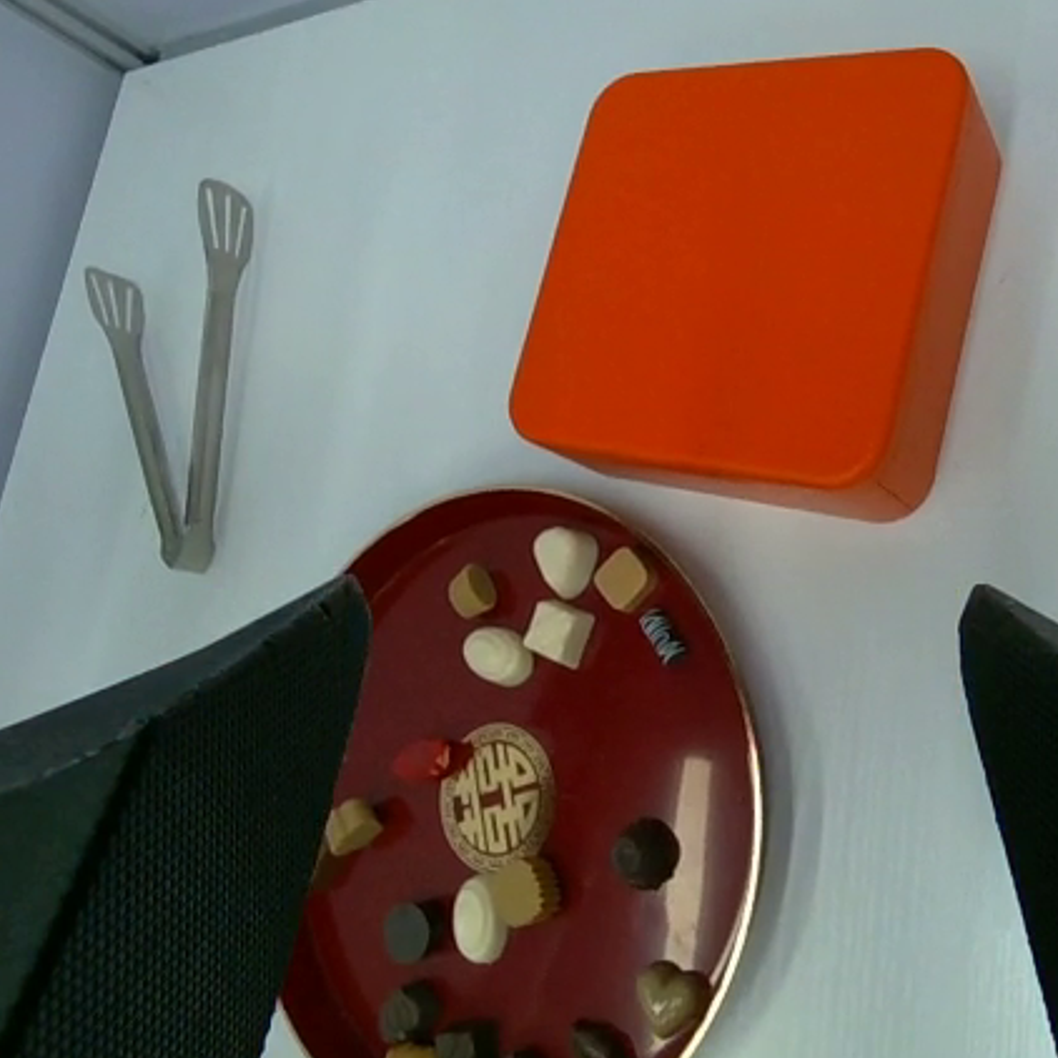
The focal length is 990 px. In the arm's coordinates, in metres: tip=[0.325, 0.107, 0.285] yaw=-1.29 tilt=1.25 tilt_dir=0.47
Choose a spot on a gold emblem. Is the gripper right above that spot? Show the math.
Gold emblem: at (500, 803)
Going straight down, the gripper lands at: (1016, 731)
Error right in the image ≈ -0.243 m
Error up in the image ≈ -0.026 m
Image right, in the arm's axes = (cos(yaw), sin(yaw)) = (cos(-1.29), sin(-1.29)) = (0.277, -0.961)
Image up, in the arm's axes = (-sin(yaw), cos(yaw)) = (0.961, 0.277)
Move = error right * image right + error up * image up = -0.243 * (0.277, -0.961) + (-0.026) * (0.961, 0.277) = (-0.092, 0.226) m
New position = tip + move = (0.325, 0.107) + (-0.092, 0.226) = (0.233, 0.333) m
Distance to move = sqrt((-0.092)^2 + 0.226^2) = 0.244 m
Lined up (within 0.02 m)? 0.244 >= 0.02, so no
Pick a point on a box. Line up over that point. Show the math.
Box: at (750, 324)
Going straight down, the gripper lands at: (1016, 731)
Error right in the image ≈ -0.074 m
Error up in the image ≈ 0.157 m
Image right, in the arm's axes = (cos(yaw), sin(yaw)) = (cos(-1.29), sin(-1.29)) = (0.277, -0.961)
Image up, in the arm's axes = (-sin(yaw), cos(yaw)) = (0.961, 0.277)
Move = error right * image right + error up * image up = -0.074 * (0.277, -0.961) + 0.157 * (0.961, 0.277) = (0.130, 0.115) m
New position = tip + move = (0.325, 0.107) + (0.130, 0.115) = (0.455, 0.222) m
Distance to move = sqrt(0.130^2 + 0.115^2) = 0.174 m
Lined up already (within 0.02 m)? 0.174 >= 0.02, so no
